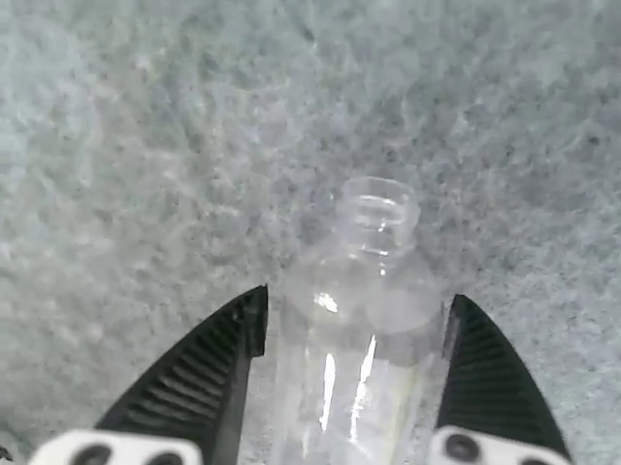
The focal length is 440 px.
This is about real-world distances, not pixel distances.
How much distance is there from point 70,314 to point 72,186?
0.147ft

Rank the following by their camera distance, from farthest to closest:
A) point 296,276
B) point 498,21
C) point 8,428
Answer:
point 8,428 → point 296,276 → point 498,21

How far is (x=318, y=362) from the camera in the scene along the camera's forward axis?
0.454 feet

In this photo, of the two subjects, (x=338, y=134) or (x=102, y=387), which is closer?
(x=338, y=134)

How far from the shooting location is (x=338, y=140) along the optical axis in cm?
11.8

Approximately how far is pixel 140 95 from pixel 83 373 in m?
0.101

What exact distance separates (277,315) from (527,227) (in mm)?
76

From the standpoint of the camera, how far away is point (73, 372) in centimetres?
15.6

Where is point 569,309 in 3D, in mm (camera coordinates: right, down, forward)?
(73, 22, 129)

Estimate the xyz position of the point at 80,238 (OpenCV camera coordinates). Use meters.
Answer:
(-0.073, 0.002, 0.134)

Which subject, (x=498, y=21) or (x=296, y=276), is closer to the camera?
(x=498, y=21)

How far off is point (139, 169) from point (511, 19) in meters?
0.104

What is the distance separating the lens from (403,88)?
11.2 centimetres

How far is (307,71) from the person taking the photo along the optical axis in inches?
4.41

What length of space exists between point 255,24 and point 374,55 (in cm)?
3.0

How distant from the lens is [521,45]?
10.6 centimetres

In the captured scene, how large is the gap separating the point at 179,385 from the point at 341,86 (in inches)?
3.16

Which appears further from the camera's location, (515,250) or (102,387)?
(102,387)

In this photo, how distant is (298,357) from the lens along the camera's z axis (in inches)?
5.47

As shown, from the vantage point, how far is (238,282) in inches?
5.32

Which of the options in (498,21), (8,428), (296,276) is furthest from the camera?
(8,428)

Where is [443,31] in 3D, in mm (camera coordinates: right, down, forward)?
(30, -49, 106)

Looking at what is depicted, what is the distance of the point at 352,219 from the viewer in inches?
4.84
